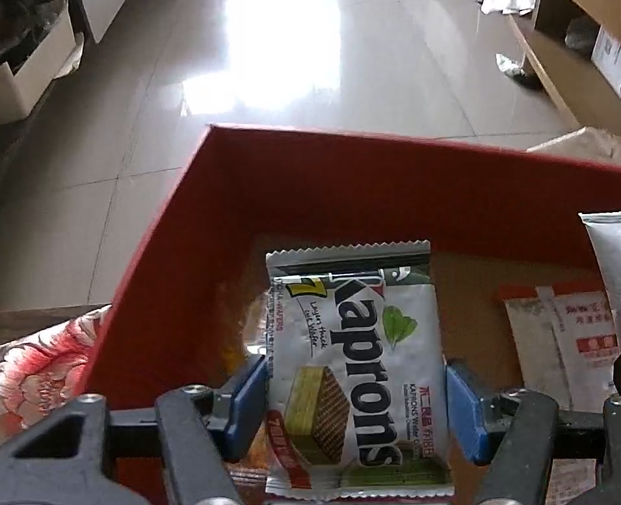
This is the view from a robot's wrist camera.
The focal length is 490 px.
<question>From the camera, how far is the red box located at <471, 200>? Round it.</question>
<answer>I'd say 21 centimeters.</answer>
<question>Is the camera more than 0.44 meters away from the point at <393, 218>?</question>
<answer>No</answer>
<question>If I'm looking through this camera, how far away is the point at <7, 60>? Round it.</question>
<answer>It's 62 centimeters away.</answer>
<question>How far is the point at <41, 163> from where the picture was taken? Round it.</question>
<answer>Close to 77 centimeters.</answer>
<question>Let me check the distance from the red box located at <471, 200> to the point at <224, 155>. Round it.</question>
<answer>The distance is about 12 centimeters.</answer>
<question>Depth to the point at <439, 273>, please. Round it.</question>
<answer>About 24 centimeters.</answer>
